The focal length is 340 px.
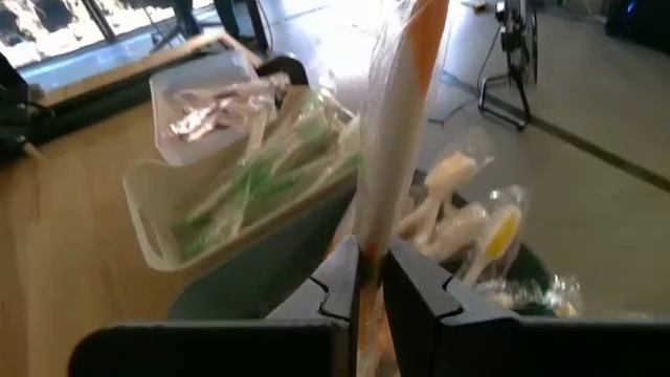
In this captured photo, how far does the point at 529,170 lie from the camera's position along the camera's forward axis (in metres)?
1.526

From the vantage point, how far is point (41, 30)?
269.7 centimetres

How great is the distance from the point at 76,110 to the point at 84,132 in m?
0.046

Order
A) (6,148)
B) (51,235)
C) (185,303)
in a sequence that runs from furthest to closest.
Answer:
1. (6,148)
2. (51,235)
3. (185,303)

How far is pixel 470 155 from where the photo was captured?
211 millimetres

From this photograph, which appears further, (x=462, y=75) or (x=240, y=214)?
(x=462, y=75)

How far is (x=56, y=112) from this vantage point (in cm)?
50.8

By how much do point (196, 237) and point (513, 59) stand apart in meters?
1.694

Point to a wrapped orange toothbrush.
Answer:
(403, 125)

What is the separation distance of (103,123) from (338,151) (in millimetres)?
425

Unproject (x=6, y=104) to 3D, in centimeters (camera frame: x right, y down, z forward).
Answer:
(-49.1, -12.4, 49.3)

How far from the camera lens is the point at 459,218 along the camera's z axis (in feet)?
0.648

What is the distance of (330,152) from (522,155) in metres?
1.562

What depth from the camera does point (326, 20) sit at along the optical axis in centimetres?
281.6

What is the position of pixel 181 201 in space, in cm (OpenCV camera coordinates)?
(-15.4, 1.2, 32.5)

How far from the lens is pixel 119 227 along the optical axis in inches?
14.01

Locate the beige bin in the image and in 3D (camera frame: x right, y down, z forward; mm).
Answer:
[241,199], at (-88, 9, 297)

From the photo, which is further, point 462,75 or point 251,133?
point 462,75

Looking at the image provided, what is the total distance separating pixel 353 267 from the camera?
0.079m
